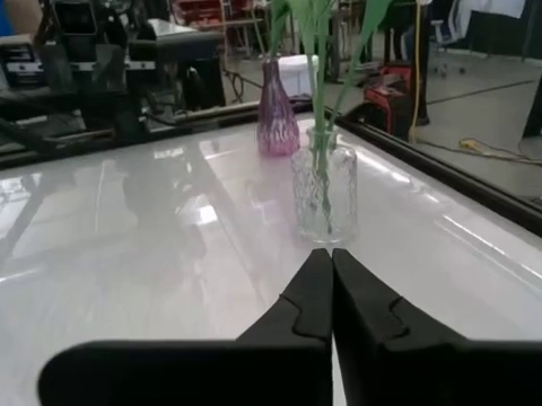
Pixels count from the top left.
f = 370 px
Find the depth of the point at (425,235). No need to be exact.

351 millimeters

Which is the far one, the point at (117,332) or the point at (63,62)?

The point at (63,62)

Camera-to-point at (408,328) range? No need to be exact.

60 millimeters

What is the distance between the point at (408,328) and the point at (425,235), measured point to point? No need to be exact.

319 millimeters

how far apart the point at (117,332) and the point at (288,258)
No need to be exact.

154 millimeters

Which lies at the greater depth: the point at (288,258) or the point at (461,303)?

The point at (288,258)

